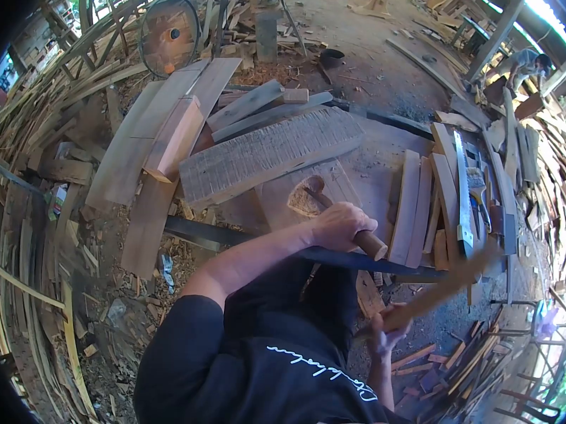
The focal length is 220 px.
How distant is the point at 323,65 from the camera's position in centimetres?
152.0

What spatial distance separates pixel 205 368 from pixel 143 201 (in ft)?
1.676

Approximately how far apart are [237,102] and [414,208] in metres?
0.574

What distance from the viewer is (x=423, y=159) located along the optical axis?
51.5cm

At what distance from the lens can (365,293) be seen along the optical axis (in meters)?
1.021

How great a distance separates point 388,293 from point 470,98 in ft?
7.890

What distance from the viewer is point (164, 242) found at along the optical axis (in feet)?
3.837

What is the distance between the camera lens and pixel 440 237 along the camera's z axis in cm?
44.8

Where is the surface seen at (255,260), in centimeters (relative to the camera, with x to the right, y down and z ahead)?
(-4.6, 7.9, 35.1)

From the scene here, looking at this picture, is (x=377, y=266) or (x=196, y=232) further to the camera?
(x=196, y=232)

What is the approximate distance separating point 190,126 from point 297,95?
0.316 metres

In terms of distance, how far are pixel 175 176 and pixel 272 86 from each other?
38.3 centimetres

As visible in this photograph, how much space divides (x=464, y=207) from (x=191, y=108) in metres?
0.780

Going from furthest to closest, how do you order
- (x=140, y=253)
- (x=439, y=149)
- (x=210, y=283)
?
1. (x=439, y=149)
2. (x=140, y=253)
3. (x=210, y=283)

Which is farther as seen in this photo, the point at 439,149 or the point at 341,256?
the point at 439,149

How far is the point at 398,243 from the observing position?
47.1 centimetres

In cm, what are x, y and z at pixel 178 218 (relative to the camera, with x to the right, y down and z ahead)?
(-27.5, 1.8, 52.8)

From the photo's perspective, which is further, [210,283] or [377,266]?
[377,266]

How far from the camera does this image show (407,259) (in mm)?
461

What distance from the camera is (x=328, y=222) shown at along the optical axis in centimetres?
37.1

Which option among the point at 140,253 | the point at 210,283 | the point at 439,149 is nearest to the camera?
the point at 210,283

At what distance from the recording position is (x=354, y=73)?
1.539 m

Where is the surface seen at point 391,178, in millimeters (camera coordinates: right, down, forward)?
(292, -92, 531)
